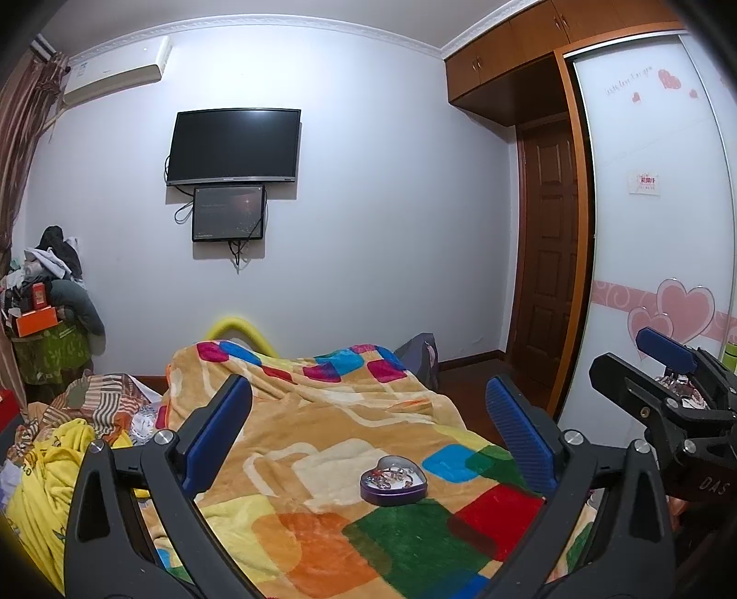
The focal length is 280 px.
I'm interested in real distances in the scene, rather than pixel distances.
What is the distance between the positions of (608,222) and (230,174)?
5.966 feet

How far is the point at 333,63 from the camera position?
1352mm

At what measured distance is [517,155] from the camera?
190.0 cm

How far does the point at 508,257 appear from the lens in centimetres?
216.2

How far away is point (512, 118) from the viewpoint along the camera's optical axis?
1717mm

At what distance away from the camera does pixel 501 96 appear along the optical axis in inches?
55.77

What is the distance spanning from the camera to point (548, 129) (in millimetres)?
1555

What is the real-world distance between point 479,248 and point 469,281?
0.867 ft

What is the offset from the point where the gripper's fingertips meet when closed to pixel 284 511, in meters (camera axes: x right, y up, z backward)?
(-0.114, -0.255, -0.159)

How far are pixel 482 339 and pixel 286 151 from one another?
2.00 metres

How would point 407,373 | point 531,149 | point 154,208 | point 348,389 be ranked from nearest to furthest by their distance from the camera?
point 348,389 < point 407,373 < point 154,208 < point 531,149

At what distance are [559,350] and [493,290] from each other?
73.9 centimetres

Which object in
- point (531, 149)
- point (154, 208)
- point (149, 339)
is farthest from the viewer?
point (531, 149)

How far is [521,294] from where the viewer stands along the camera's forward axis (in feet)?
6.76

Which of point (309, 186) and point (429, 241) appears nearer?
point (309, 186)

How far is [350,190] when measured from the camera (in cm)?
158.0

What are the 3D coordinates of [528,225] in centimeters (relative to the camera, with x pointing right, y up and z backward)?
(125.5, 56.5, -193.4)

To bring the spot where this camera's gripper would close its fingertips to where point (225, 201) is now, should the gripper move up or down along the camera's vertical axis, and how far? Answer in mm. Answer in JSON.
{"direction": "up", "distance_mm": 532}

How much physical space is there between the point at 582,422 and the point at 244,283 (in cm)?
190.7

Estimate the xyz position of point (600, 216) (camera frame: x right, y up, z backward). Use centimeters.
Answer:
(100.8, 35.3, -89.2)

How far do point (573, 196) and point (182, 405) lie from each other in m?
2.33

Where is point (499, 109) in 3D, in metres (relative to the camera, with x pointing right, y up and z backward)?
(0.982, 1.417, -1.635)

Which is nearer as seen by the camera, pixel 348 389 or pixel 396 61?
pixel 348 389

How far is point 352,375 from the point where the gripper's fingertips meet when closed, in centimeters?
83.1

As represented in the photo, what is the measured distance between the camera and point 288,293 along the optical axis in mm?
1568

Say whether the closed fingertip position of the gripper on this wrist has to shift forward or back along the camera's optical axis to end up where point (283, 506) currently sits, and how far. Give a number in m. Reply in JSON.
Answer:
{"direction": "forward", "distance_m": 0.166}

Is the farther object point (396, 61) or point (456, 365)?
point (456, 365)
